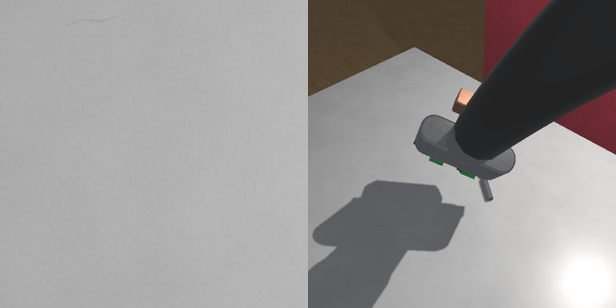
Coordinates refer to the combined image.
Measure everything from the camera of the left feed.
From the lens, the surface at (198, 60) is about 16.2 cm away.
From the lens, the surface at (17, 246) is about 17.0 cm away.
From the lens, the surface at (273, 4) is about 15.9 cm away.
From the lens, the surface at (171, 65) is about 16.4 cm away.
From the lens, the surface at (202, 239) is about 15.5 cm away.
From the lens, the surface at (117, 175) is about 16.4 cm away.
